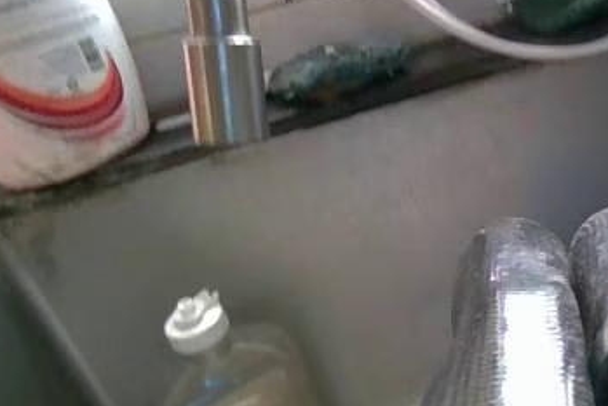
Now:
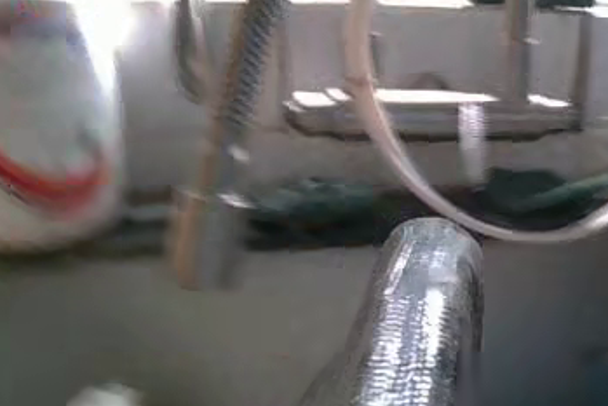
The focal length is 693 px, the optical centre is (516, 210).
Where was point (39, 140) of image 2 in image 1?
[40, 61]
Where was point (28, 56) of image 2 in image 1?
out of view
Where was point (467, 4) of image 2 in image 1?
out of view
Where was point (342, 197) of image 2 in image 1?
[369, 54]
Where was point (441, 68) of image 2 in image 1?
out of view
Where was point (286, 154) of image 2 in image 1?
[299, 24]
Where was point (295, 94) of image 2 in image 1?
out of view
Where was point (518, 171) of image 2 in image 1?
out of view
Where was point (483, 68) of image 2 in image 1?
out of view
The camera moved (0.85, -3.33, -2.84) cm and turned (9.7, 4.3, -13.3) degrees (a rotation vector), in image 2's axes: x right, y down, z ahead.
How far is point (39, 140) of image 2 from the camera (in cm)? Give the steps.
Match in image 1: (40, 61)
Lens distortion: small
Without the rotation = (40, 61) rotated by (-9.7, -4.3, 13.3) degrees = (14, 62)
Disparity in y = 62 − 140 = -78 px
Pixels from centre = 62 − 210 = -148 px
Depth = (focal length × move down − pixels from centre × move ahead) ÷ disparity = (693 × (-3.33) − (-148) × (-2.84)) ÷ (-78) = (-2307.69 − 420.32) ÷ (-78) = -2728.01 ÷ (-78) = 35.0 cm
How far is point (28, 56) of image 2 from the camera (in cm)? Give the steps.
Match in image 1: out of view, so can't triangulate
Depth by eye ≈ 33.4 cm
